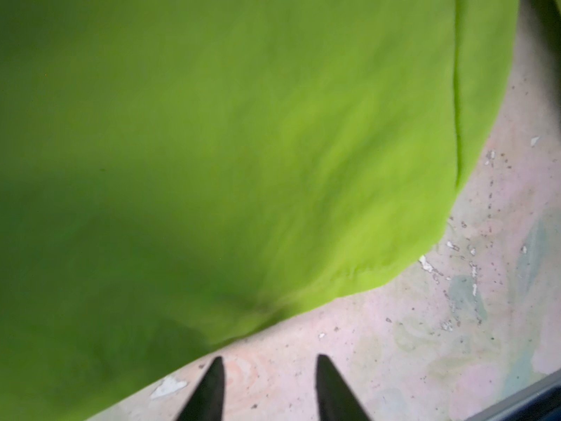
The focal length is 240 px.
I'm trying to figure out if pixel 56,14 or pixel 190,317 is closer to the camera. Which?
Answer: pixel 56,14
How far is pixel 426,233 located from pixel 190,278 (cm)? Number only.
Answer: 11.9
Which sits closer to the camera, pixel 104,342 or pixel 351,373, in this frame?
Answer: pixel 104,342
